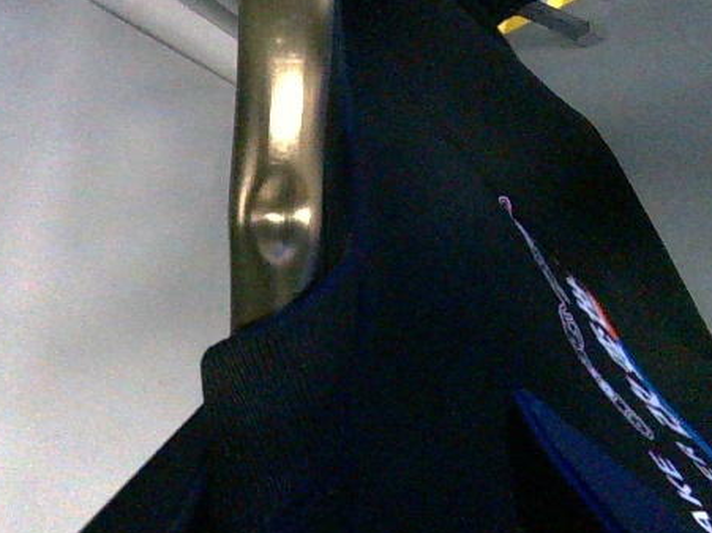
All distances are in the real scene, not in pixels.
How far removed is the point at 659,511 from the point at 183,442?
55mm

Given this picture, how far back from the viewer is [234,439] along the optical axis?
0.232 ft

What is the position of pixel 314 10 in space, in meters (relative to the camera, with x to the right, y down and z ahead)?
(-0.006, -0.039, 0.096)

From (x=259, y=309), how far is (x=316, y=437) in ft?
0.06

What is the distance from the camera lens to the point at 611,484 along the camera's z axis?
0.08m

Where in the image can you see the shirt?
[434,421]

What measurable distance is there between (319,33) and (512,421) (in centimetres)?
6.5

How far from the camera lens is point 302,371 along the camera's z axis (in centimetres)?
7.6

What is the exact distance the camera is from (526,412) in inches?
3.71

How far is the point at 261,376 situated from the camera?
73mm

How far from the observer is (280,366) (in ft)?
0.24

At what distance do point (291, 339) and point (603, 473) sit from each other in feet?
0.14

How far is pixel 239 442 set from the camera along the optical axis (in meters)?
0.07

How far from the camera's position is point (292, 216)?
0.09m

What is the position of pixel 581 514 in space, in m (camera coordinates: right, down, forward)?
(0.028, 0.031, 0.080)
